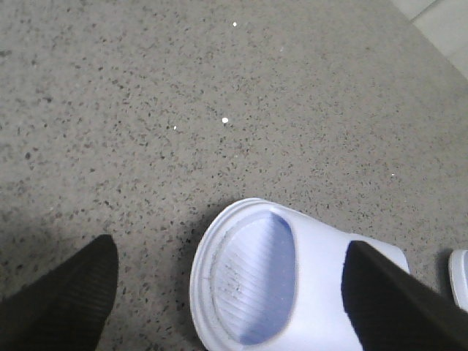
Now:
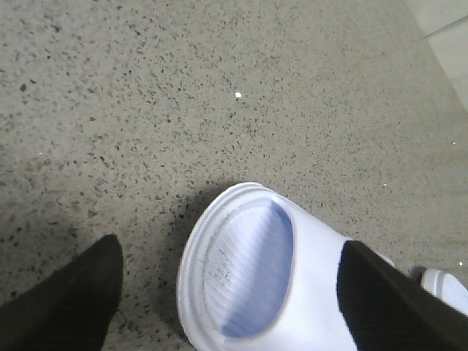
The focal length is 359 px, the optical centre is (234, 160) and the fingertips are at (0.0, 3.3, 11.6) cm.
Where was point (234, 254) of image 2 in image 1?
[242, 267]
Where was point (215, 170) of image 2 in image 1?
[214, 193]
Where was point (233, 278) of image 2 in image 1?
[245, 290]
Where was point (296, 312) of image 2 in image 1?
[307, 314]
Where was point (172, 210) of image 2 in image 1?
[178, 237]
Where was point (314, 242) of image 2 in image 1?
[317, 245]
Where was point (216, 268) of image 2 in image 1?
[225, 283]
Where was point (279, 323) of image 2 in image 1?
[291, 325]
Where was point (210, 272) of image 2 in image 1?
[219, 288]
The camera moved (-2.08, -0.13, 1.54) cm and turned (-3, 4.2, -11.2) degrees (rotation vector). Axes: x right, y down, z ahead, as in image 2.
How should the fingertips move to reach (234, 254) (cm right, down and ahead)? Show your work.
Match in image 1: (242, 267)
Lens distortion: small
Corrected for the turn = (242, 267) rotated by (3, -4.2, 11.2) degrees = (197, 244)
Disparity in x = 197 − 234 = -37 px
Pixels from centre = 197 − 234 = -37 px
Depth = (focal length × move right − pixels from centre × move ahead) ÷ disparity = (359 × (-2.08) − (-37) × 1.54) ÷ (-37) = (-746.72 − (-56.98)) ÷ (-37) = -689.74 ÷ (-37) = 18.6 cm
Right of the camera = (x − centre x) × depth ÷ focal length = (234 − 234) × 18.6 ÷ 359 = 0.0 cm
Down from the camera = (y − centre y) × depth ÷ focal length = (254 − 160) × 18.6 ÷ 359 = 4.9 cm
From the fingertips = (right, down, depth) − fingertips = (0.0, 4.9, 18.6) − (0.0, 3.3, 11.6) = (0.0, 1.6, 7.0) cm
Between the fingers? no
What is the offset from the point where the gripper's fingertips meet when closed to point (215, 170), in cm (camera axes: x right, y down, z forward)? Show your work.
Match in image 1: (214, 193)
Lens distortion: small
Corrected for the turn = (214, 193) rotated by (3, -4.2, 11.2) degrees = (183, 167)
Disparity in x = 183 − 215 = -32 px
Pixels from centre = 183 − 234 = -51 px
Depth = (focal length × move right − pixels from centre × move ahead) ÷ disparity = (359 × (-2.08) − (-51) × 1.54) ÷ (-32) = (-746.72 − (-78.54)) ÷ (-32) = -668.18 ÷ (-32) = 20.9 cm
Right of the camera = (x − centre x) × depth ÷ focal length = (215 − 234) × 20.9 ÷ 359 = -1.1 cm
Down from the camera = (y − centre y) × depth ÷ focal length = (170 − 160) × 20.9 ÷ 359 = 0.6 cm
From the fingertips = (right, down, depth) − fingertips = (-1.1, 0.6, 20.9) − (0.0, 3.3, 11.6) = (-1.1, -2.7, 9.3) cm
Between the fingers? no
